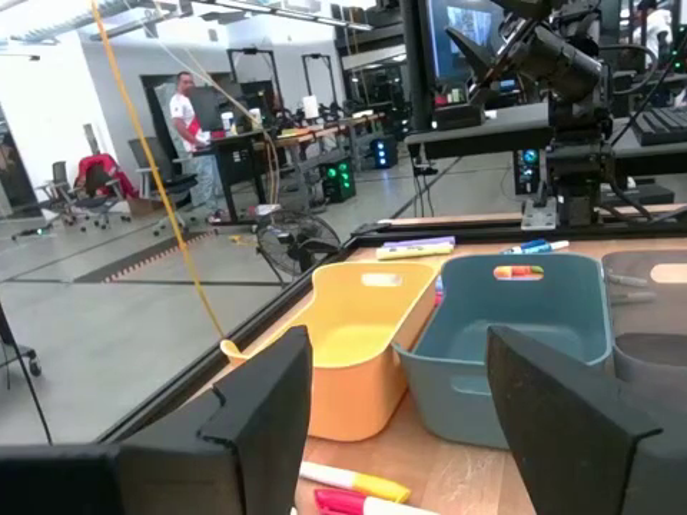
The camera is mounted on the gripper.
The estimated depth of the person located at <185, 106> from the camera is 3.89 m.
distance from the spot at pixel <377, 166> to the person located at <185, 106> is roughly 1.96 m
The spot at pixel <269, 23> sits 4.76 m from the camera.
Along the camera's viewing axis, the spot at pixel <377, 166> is 4.86 m out.
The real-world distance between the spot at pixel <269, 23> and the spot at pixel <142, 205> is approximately 2.26 m.
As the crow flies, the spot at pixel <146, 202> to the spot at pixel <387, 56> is 2.86 m.
